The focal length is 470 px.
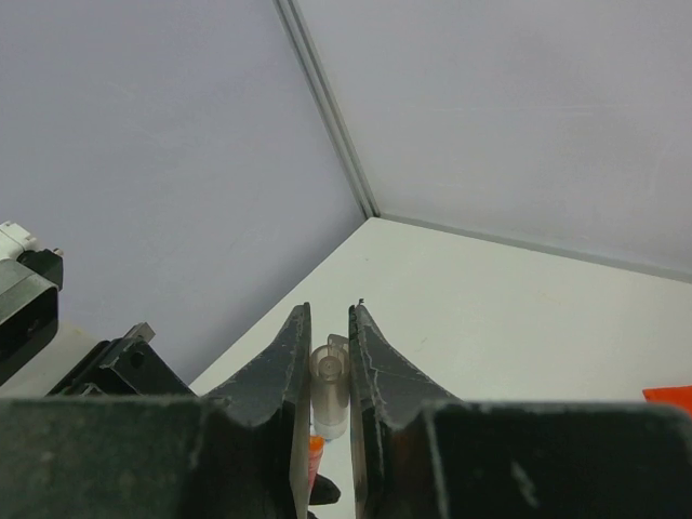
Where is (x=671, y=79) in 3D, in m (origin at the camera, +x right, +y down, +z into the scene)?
(0.358, -0.198, 0.518)

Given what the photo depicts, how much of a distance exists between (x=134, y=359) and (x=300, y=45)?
30.68 inches

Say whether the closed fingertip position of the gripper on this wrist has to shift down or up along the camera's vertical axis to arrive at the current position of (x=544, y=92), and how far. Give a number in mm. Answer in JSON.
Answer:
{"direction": "up", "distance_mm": 239}

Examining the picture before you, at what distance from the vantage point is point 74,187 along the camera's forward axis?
672mm

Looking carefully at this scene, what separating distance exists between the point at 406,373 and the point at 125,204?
738 millimetres

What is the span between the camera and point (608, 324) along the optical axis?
62.0 centimetres

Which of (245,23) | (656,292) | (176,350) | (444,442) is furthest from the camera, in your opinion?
(176,350)

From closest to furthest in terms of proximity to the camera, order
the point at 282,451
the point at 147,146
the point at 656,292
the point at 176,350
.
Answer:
the point at 282,451 → the point at 656,292 → the point at 147,146 → the point at 176,350

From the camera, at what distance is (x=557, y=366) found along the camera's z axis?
600 millimetres

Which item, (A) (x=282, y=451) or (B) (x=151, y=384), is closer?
(A) (x=282, y=451)

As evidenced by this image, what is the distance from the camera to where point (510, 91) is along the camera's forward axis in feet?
2.15

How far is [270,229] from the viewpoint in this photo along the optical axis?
92.1cm

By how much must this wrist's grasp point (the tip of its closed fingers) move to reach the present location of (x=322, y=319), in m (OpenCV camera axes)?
(-0.037, 0.090, 0.685)

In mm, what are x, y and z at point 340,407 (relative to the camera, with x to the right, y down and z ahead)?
(-2, 44, 138)

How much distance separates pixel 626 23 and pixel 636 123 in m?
0.12

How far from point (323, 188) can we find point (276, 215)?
12.8cm

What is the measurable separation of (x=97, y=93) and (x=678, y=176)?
78.6 centimetres

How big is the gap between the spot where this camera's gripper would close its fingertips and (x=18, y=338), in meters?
0.13

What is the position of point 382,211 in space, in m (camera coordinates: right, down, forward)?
(0.080, -0.108, 1.055)

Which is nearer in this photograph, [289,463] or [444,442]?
[444,442]

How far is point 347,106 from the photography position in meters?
0.90

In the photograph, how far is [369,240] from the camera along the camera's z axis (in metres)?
0.98

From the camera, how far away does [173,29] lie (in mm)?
715

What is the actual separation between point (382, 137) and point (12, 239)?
764 mm

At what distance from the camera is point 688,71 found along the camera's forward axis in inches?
19.80

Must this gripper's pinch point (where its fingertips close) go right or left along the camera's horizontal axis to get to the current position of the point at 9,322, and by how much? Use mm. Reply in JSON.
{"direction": "left", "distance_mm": 120}

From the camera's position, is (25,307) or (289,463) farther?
(25,307)
